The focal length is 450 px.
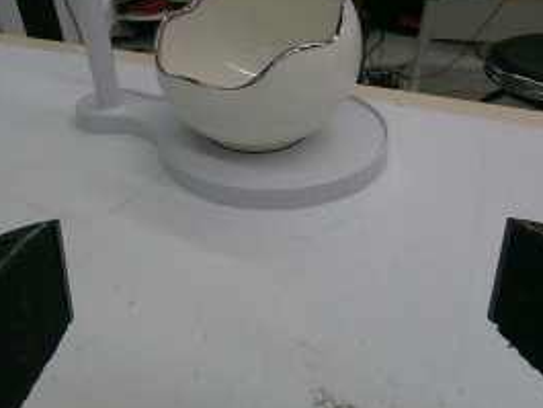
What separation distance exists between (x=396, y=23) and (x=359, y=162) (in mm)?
2595

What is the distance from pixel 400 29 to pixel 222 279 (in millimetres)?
2701

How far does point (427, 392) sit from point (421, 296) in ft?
0.17

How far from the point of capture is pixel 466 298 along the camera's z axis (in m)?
0.22

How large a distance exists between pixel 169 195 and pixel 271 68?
0.10 metres

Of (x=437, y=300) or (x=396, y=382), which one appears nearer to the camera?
(x=396, y=382)

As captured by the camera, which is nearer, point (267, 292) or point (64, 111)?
point (267, 292)

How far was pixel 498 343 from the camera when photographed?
200mm

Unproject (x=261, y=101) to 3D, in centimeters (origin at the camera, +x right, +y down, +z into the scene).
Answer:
(-0.6, -5.7, 25.1)

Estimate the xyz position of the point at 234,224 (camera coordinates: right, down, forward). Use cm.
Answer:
(-2.2, 1.2, 26.3)

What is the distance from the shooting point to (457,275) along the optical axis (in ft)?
0.76

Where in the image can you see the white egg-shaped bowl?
(259, 66)

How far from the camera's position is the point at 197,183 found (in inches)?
11.08

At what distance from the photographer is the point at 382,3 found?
256.1 centimetres

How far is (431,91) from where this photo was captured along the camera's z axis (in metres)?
2.01

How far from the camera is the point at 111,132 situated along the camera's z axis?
1.160ft

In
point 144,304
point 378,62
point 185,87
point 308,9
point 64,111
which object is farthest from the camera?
point 378,62

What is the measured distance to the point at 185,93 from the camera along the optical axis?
26.1 cm
